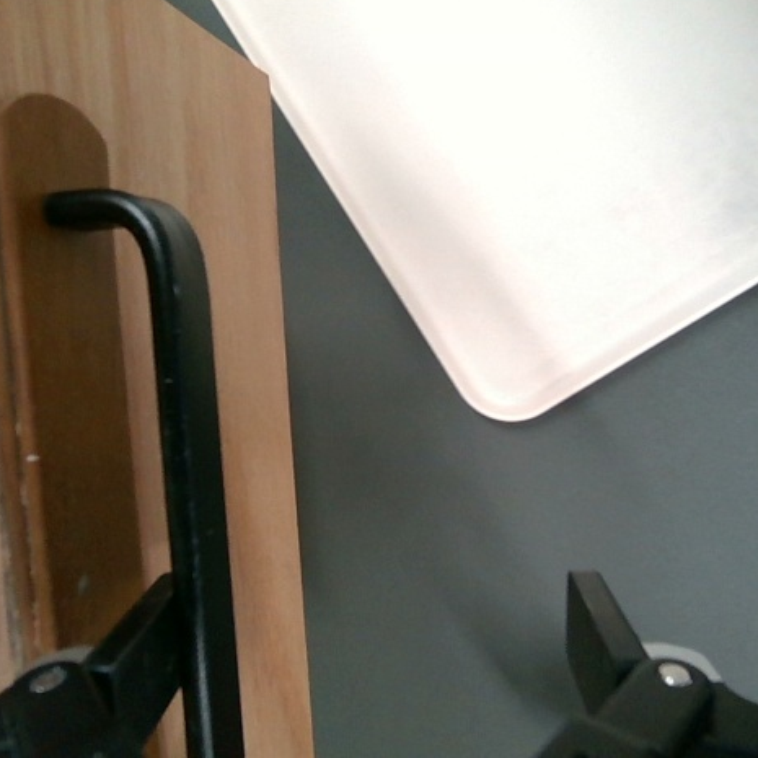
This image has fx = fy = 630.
Lateral shift needed to align the end effector with the tray at (587, 157), in inches?
It's 4.1 inches right.
Looking at the wrist feed, should the fingers be moved up or down to point at the tray at (587, 157)?
Direction: up.
Distance from the jaw tips to the tray at (587, 157) along the approach axis, in inches?
8.5 inches.
